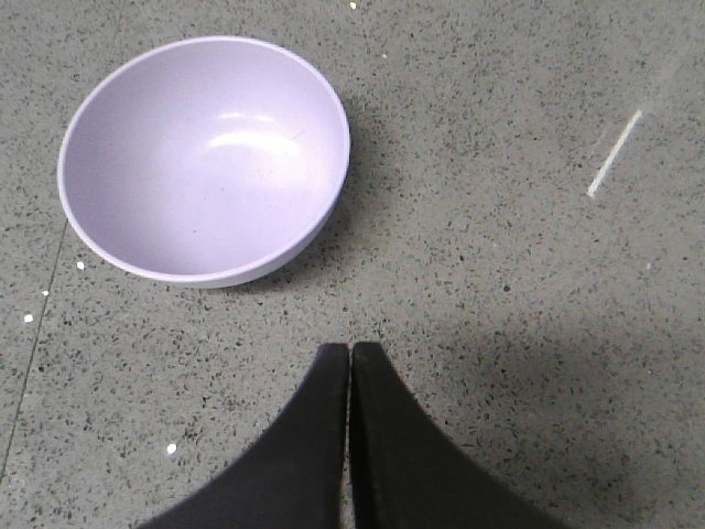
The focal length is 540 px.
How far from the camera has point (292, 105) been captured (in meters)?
0.29

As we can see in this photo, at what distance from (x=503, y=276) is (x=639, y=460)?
0.332 ft

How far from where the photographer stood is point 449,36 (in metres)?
0.36

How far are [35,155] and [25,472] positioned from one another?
0.582ft

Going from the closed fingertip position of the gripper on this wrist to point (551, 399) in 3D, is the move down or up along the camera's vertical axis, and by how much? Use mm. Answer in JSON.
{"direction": "down", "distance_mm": 41}

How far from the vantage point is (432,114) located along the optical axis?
331 millimetres

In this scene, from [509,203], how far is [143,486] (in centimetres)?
23.0

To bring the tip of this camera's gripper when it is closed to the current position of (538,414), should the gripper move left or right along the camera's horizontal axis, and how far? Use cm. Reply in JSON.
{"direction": "right", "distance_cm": 8.6}

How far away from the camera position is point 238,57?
0.28 metres

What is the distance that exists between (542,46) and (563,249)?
0.14 metres

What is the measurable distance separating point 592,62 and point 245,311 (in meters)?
0.26

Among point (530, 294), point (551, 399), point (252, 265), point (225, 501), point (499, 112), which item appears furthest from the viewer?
point (499, 112)

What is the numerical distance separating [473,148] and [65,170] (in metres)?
0.21

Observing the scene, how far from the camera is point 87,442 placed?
25.5 cm

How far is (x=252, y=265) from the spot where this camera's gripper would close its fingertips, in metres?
0.12

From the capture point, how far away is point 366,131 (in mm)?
325

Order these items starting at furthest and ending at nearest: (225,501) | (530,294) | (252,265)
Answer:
(530,294) → (252,265) → (225,501)

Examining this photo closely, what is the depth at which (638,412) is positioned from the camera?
254mm

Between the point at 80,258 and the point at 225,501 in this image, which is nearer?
the point at 225,501

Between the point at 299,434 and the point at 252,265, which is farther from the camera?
the point at 252,265

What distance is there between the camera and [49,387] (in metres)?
0.27

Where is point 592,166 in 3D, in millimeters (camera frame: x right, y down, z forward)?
(135, -45, 311)

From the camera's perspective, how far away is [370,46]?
35.5 centimetres

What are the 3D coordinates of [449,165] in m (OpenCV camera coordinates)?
(0.056, -0.046, 0.314)

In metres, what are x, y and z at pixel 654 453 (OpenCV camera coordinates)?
(0.135, 0.092, 0.246)

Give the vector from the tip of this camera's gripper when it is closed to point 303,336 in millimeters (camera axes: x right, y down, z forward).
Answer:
(-25, 15, 153)
